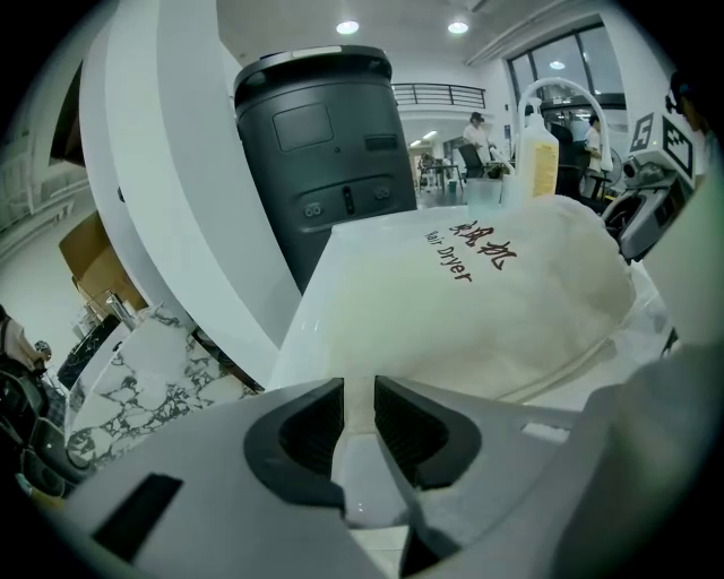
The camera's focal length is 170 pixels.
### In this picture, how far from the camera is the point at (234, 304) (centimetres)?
about 30.8 centimetres

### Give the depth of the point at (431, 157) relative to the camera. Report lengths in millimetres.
about 3771 millimetres

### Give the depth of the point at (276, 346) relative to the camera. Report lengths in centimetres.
about 39.3 centimetres

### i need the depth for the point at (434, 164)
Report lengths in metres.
about 3.844 metres

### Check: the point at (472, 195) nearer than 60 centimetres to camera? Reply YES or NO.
YES

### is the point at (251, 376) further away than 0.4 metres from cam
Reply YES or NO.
YES

